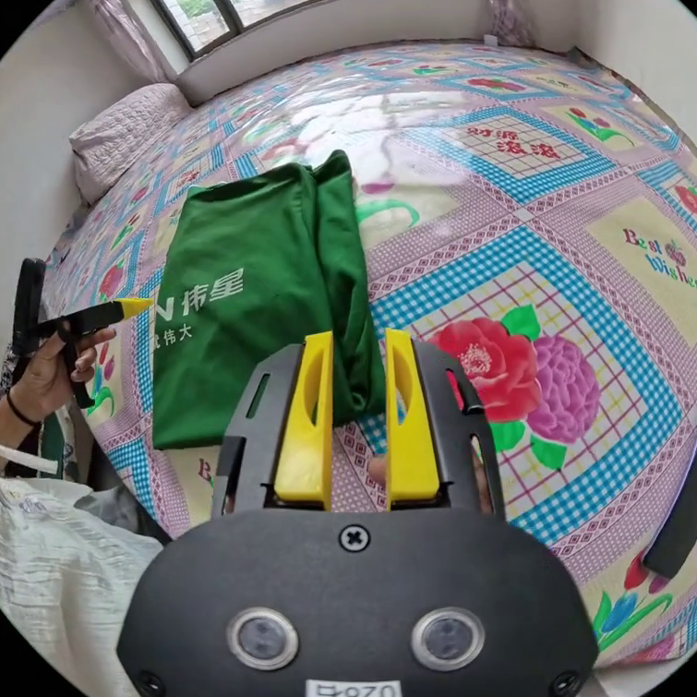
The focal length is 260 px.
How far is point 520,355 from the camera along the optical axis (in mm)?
231

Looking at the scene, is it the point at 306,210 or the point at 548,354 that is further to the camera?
the point at 306,210

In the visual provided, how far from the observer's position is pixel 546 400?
20.7cm

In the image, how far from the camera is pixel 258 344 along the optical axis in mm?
307

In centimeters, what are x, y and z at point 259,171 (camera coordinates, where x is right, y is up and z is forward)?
(-22.5, 43.5, 53.8)

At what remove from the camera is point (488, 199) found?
12.21 inches

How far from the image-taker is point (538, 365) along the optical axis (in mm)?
221

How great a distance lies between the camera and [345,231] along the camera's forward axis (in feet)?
1.064

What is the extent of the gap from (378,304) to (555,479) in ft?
0.879

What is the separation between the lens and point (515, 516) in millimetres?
181

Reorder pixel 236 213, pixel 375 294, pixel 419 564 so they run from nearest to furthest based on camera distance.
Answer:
pixel 419 564 < pixel 375 294 < pixel 236 213

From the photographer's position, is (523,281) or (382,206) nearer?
(523,281)

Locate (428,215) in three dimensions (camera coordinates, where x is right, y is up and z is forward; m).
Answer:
(0.113, 0.188, 0.330)

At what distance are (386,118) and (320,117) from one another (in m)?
0.244

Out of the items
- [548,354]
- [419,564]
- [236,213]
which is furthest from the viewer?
[236,213]

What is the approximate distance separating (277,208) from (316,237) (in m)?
0.127

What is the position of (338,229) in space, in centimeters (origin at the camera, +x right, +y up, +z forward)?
(-1.5, 16.0, 33.0)

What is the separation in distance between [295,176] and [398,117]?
1.108 ft

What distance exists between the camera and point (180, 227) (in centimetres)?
45.8

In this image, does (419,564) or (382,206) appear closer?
(419,564)

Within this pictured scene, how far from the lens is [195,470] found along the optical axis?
0.311 m

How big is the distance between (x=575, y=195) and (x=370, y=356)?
0.413 metres

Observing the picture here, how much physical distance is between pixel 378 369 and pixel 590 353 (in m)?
0.232
